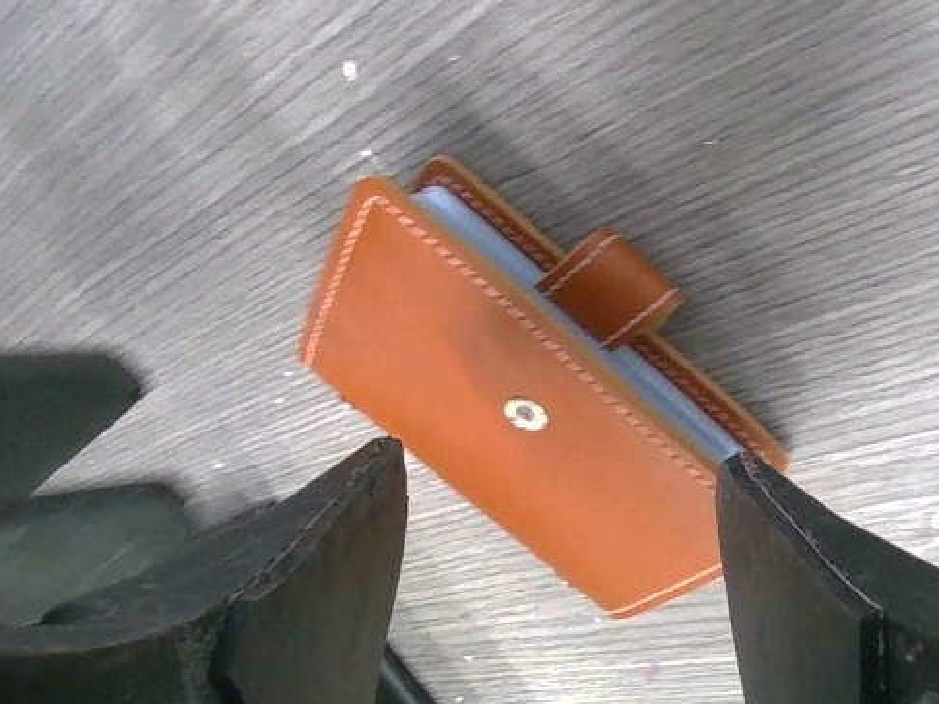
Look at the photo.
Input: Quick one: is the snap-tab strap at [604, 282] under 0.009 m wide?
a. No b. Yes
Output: a
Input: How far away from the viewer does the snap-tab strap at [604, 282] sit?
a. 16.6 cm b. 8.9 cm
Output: a
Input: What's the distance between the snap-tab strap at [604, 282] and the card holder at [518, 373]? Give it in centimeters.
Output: 2.5 cm.
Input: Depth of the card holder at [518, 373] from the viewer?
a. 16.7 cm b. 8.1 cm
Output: a
